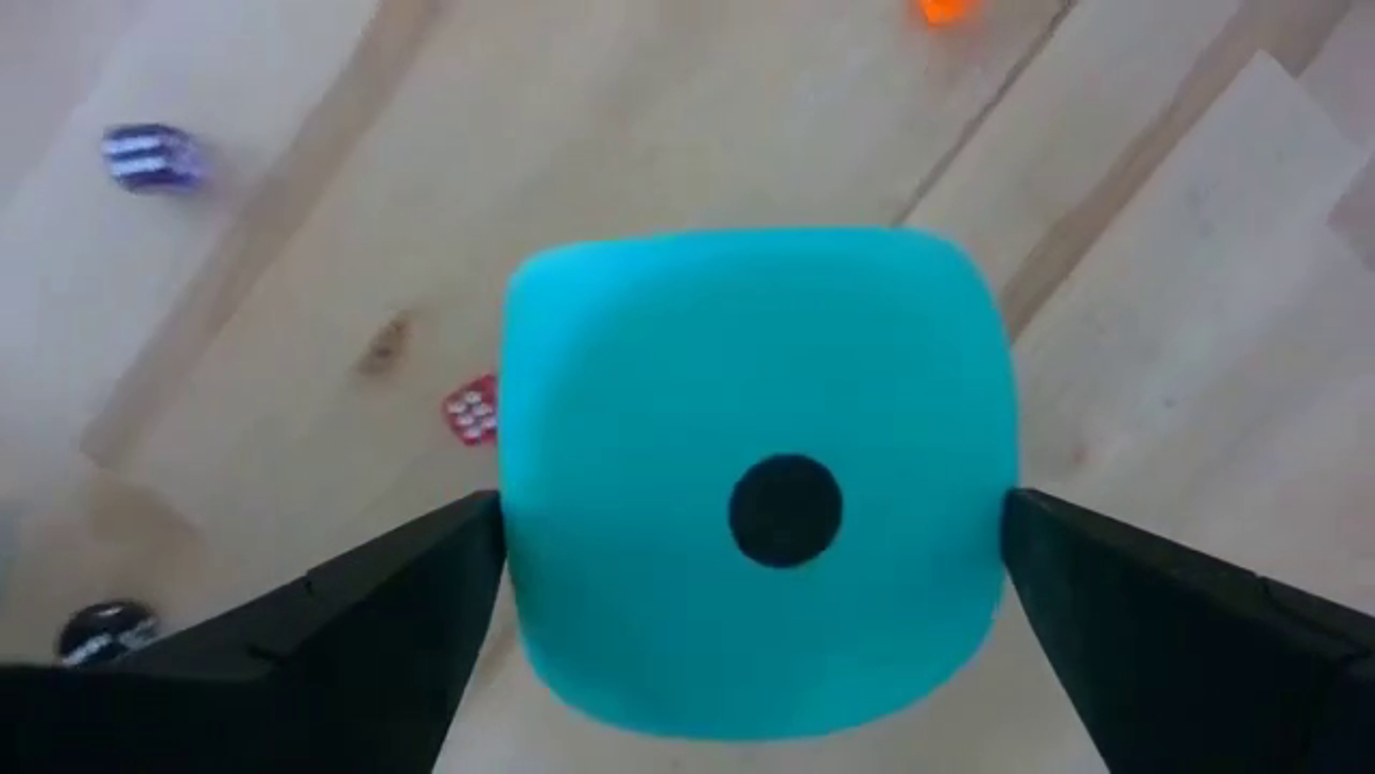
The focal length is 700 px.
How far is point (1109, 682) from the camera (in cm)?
8.3
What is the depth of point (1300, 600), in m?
0.07
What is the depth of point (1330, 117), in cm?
17.7
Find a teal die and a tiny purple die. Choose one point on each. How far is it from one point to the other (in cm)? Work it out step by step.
Teal die: pixel (757, 405), depth ≈ 10.1 cm
Tiny purple die: pixel (155, 162), depth ≈ 15.5 cm
Difference across the image ≈ 14.1 cm
Depth difference = 15.5 − 10.1 = 5.4 cm
Distance = √(difference across the image² + depth difference²) = √(14.1² + 5.4²) = 15.1 cm
